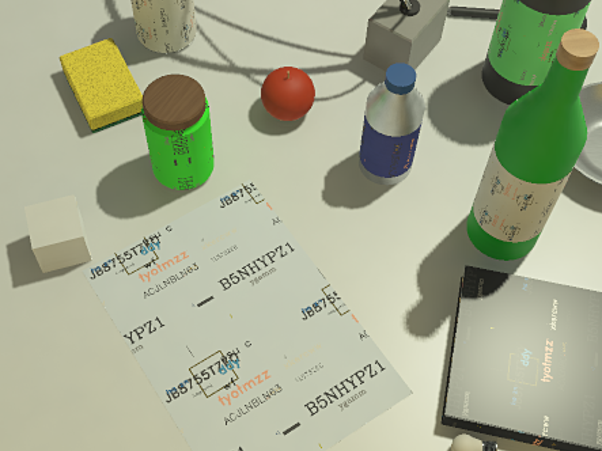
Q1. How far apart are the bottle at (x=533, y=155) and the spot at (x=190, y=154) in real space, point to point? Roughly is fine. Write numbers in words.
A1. thirty-five centimetres

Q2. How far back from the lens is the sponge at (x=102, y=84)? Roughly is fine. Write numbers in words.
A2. one hundred six centimetres

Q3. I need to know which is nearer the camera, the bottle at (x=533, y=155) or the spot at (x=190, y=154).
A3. the bottle at (x=533, y=155)

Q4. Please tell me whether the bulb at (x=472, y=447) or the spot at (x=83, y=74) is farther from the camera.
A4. the spot at (x=83, y=74)

